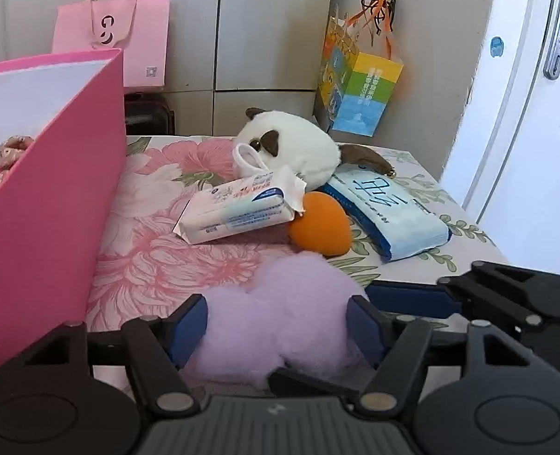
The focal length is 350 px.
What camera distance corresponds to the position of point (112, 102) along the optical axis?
0.24m

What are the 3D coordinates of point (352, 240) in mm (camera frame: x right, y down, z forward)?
(56, 10, 262)

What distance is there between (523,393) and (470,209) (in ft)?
2.26

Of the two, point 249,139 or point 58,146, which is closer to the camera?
point 58,146

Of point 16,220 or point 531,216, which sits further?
point 531,216

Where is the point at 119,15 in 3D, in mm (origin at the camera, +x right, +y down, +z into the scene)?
(-402, -530, 679)

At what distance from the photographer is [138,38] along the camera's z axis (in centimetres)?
71.0

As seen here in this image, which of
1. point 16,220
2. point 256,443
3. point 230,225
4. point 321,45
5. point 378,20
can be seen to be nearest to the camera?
point 256,443

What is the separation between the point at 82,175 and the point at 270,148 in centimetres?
13.2

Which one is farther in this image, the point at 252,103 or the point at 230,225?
the point at 252,103

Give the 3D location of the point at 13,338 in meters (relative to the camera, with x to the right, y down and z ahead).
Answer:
(-0.090, 0.038, 0.087)

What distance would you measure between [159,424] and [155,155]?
31.4 cm

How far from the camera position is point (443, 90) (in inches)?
21.51

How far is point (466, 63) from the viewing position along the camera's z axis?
47.9 cm

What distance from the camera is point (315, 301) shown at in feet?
0.52

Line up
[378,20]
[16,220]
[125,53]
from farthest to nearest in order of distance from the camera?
[125,53] → [378,20] → [16,220]

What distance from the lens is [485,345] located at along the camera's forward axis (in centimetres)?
8.3

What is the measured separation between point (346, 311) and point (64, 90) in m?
0.31

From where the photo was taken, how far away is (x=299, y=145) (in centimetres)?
25.6

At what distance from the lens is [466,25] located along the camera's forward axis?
0.46 metres

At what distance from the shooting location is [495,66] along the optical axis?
454mm

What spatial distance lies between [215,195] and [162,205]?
0.198ft

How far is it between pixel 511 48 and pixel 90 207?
63.7 cm
